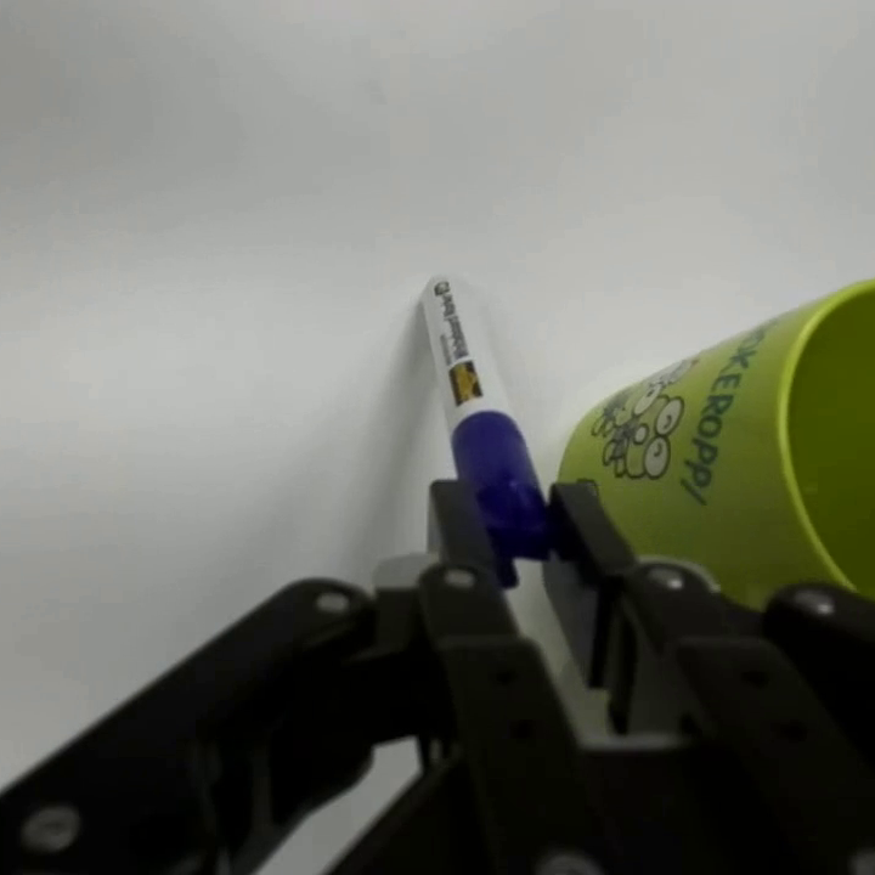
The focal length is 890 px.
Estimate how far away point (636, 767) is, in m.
0.09
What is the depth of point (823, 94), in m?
0.35
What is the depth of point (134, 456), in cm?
24.3
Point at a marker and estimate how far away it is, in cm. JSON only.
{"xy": [494, 466], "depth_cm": 18.6}
